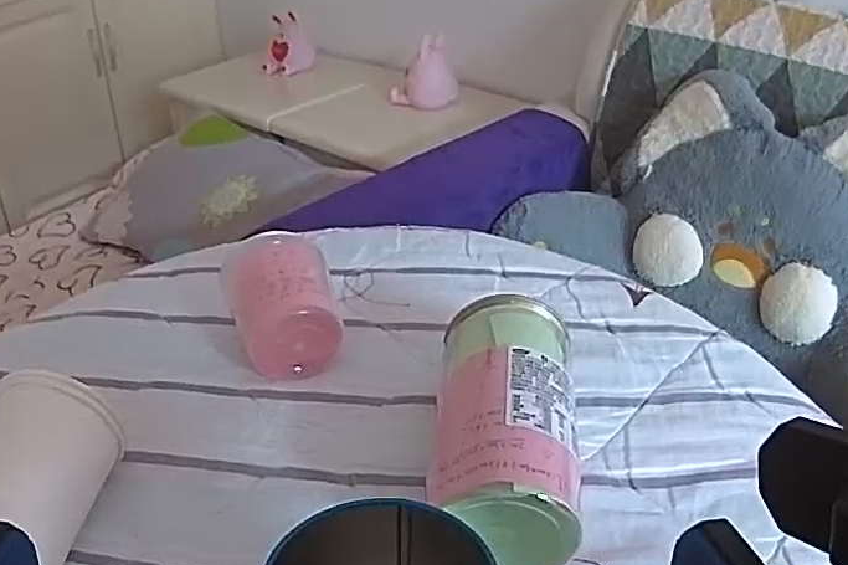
If x-coordinates increased from the right edge toward the left edge, would the pink cup @ 273,276 have a higher x-coordinate than the white cup @ 52,443?
no
To shift the view from the pink cup @ 273,276 toward the white cup @ 52,443, should the camera pan right or left?
left
